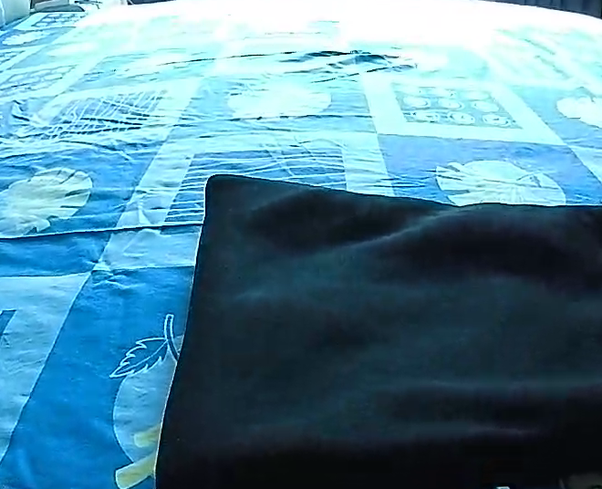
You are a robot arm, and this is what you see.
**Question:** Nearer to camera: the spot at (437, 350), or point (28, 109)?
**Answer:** spot at (437, 350)

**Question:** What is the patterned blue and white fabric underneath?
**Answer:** the dark cloth

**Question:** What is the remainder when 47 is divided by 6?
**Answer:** 5

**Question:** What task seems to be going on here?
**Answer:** A piece of fabric seems to be being laid out or folded on a bed.

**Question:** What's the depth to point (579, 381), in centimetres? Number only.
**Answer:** 21

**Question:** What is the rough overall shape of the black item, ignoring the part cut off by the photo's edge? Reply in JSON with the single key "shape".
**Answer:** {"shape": "rectangular"}

